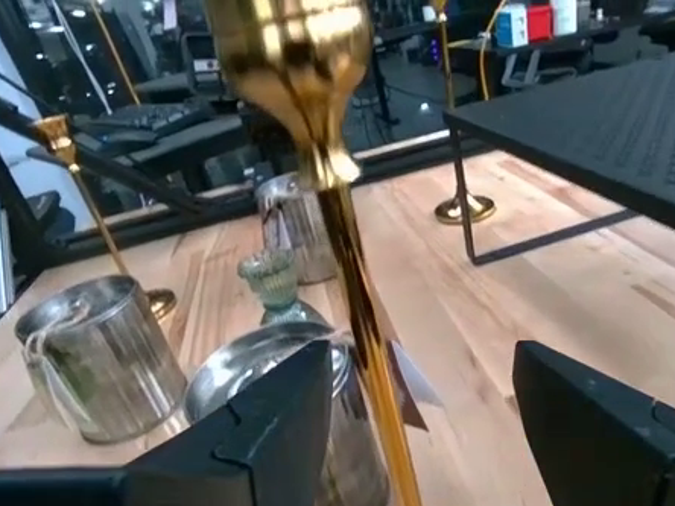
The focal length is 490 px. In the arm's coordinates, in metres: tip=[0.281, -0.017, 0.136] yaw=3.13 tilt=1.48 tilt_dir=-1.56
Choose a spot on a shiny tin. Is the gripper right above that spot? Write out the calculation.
Shiny tin: at (102, 373)
Spot straight below the gripper: below the image
Gap right in the image ≈ -0.215 m
Gap up in the image ≈ 0.162 m
Image right, in the arm's axes = (cos(yaw), sin(yaw)) = (cos(3.13), sin(3.13)) = (-1.000, 0.012)
Image up, in the arm's axes = (-sin(yaw), cos(yaw)) = (-0.012, -1.000)
Move = gap right × image right + gap up × image up = -0.215 × (-1.000, 0.012) + 0.162 × (-0.012, -1.000) = (0.213, -0.165) m
New position = tip + move = (0.281, -0.017) + (0.213, -0.165) = (0.494, -0.182) m
Length of the move = √(0.213² + (-0.165)²) = 0.269 m
Lined up (within 0.02 m)? 0.269 ≥ 0.02, so no
